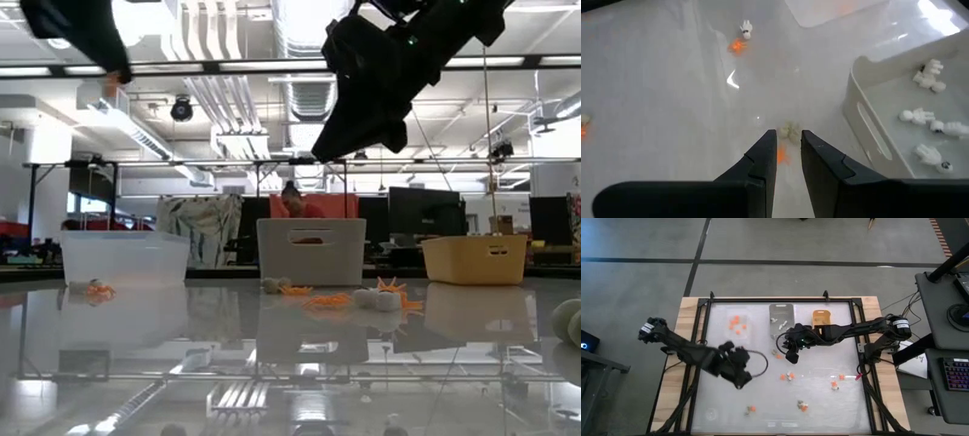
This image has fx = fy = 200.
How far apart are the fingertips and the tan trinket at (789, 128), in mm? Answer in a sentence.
The separation between the fingertips and the tan trinket at (789, 128) measures 139 mm.
